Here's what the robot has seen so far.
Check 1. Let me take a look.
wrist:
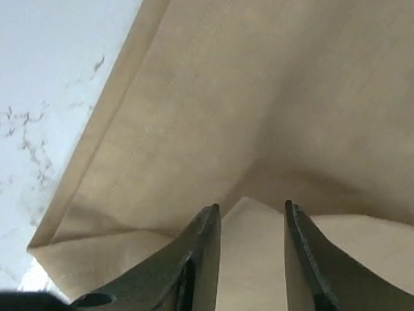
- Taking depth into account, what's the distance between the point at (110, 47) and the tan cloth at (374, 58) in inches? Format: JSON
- {"answer_in": 4.3}
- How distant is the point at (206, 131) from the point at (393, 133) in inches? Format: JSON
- {"answer_in": 3.2}
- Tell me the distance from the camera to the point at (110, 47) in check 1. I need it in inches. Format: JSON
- {"answer_in": 7.4}
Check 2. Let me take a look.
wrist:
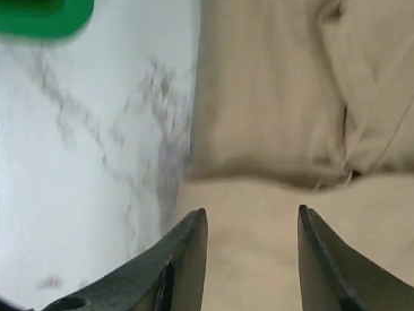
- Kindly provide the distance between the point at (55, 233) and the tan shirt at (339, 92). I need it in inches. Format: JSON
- {"answer_in": 8.1}
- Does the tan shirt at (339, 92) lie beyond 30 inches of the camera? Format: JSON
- {"answer": false}
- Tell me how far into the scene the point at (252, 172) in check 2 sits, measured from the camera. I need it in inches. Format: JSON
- {"answer_in": 11.4}
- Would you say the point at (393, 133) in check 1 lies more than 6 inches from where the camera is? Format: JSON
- {"answer": true}
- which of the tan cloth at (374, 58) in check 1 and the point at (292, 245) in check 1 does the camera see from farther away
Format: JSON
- {"answer": "tan cloth at (374, 58) in check 1"}
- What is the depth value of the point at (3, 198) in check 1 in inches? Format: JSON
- {"answer_in": 8.5}
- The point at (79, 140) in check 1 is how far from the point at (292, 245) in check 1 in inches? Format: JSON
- {"answer_in": 4.8}
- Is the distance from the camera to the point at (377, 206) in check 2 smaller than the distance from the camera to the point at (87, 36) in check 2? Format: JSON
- {"answer": false}
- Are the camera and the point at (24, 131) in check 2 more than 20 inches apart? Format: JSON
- {"answer": false}
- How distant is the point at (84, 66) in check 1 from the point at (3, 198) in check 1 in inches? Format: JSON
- {"answer_in": 3.0}
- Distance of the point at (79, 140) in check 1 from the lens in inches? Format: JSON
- {"answer_in": 8.0}
